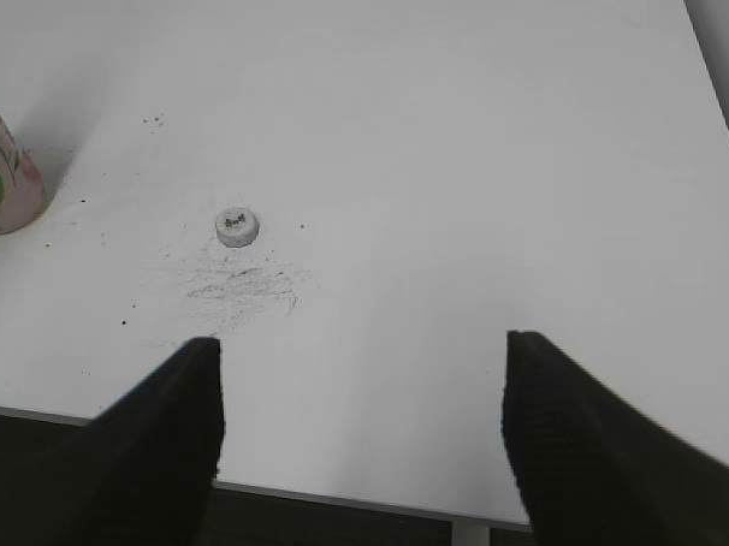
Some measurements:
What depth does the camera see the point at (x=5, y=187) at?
In camera coordinates, the point at (x=5, y=187) has a depth of 412 mm.
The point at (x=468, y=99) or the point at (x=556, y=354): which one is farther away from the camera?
In this photo, of the point at (x=468, y=99) and the point at (x=556, y=354), the more distant one is the point at (x=468, y=99).
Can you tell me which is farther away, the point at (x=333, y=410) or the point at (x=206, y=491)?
From the camera's viewpoint, the farther of the point at (x=333, y=410) and the point at (x=206, y=491) is the point at (x=333, y=410).
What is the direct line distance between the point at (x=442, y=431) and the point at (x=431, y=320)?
The point at (x=442, y=431) and the point at (x=431, y=320) sit about 76 mm from each other.
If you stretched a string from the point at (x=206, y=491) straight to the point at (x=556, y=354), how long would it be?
distance from the point at (x=206, y=491) to the point at (x=556, y=354) is roughly 68 mm
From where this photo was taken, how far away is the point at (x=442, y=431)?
From the lens, the point at (x=442, y=431) is about 357 mm away.
